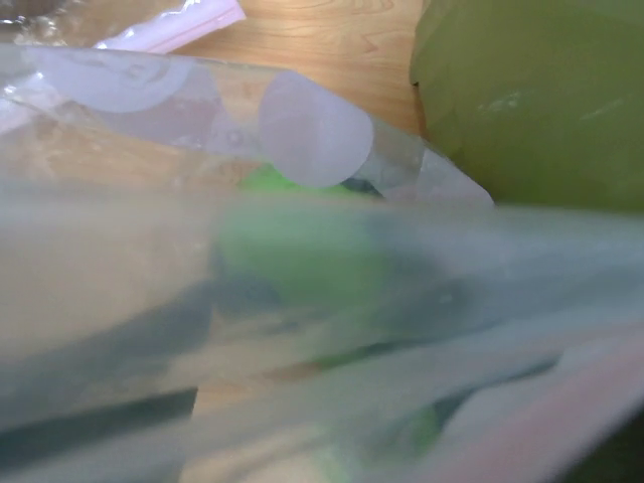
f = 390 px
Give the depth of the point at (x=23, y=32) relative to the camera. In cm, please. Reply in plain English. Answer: Looking through the camera, the point at (x=23, y=32) is about 16 cm away.
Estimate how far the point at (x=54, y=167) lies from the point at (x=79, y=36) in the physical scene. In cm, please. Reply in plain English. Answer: The direct distance between the point at (x=79, y=36) and the point at (x=54, y=167) works out to 6 cm.
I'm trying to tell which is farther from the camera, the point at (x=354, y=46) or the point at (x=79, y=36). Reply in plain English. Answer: Depth comparison of the point at (x=354, y=46) and the point at (x=79, y=36): the farther is the point at (x=354, y=46).
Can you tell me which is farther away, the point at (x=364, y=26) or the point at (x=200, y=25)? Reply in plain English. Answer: Of the point at (x=364, y=26) and the point at (x=200, y=25), the one with the larger depth is the point at (x=364, y=26).
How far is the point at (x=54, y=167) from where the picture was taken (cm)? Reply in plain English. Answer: The z-distance from the camera to the point at (x=54, y=167) is 18 cm.
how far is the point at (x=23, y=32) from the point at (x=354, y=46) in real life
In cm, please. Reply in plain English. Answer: The point at (x=23, y=32) lies at a distance from the point at (x=354, y=46) of about 15 cm.
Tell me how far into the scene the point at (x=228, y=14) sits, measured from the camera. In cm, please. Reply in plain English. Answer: Measured from the camera, the point at (x=228, y=14) is 17 cm away.
